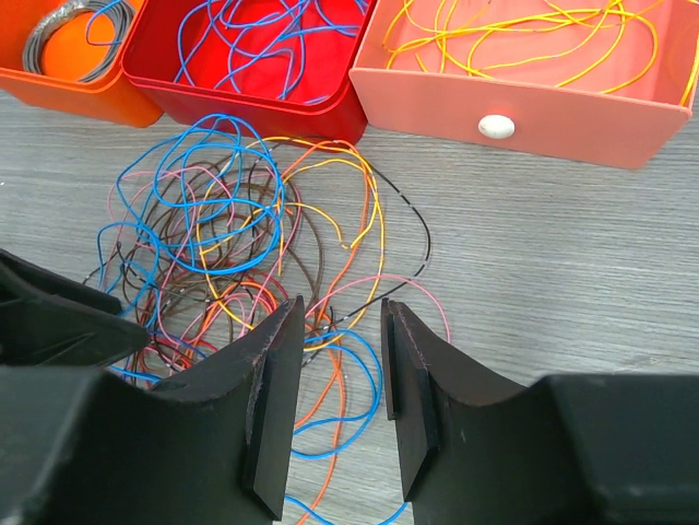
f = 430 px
what depth is point <637, 273> at
No need to be exact. Answer: 25 cm
Give the depth of point <138, 457> relative to the camera. No need to be exact. Answer: 4 cm
How far does the camera sit from point <31, 138>? No need to be exact. Answer: 41 cm
camera to point <493, 276> distance pls
No need to be exact. Answer: 27 cm
What depth does the camera see point <372, 73> at? No need to be exact. Answer: 25 cm
Depth to point <343, 397>, please. No need to be exact. Answer: 27 cm
Depth estimate for point <578, 327>, please. No need to be exact. Answer: 25 cm
